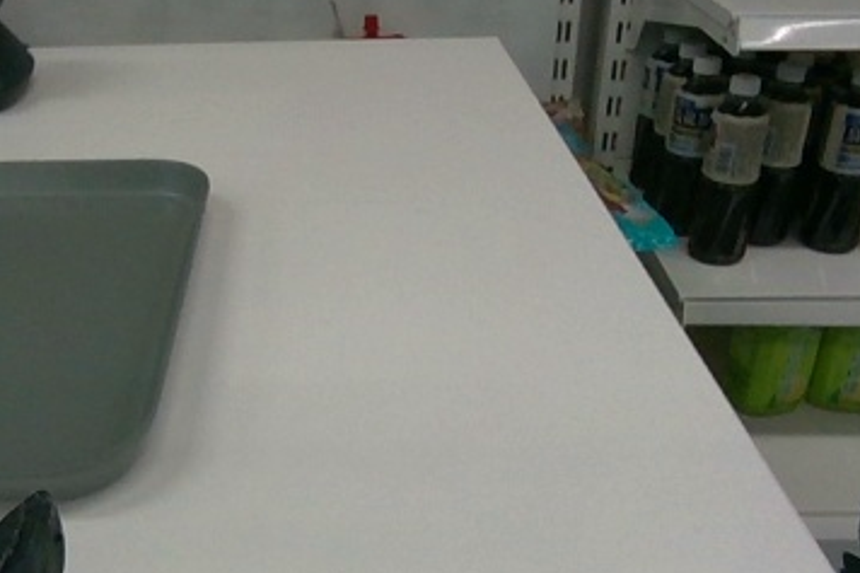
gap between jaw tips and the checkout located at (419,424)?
It measures 25.5 cm.
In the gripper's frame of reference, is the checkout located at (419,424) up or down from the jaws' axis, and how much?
Move the gripper 14.9 cm down.
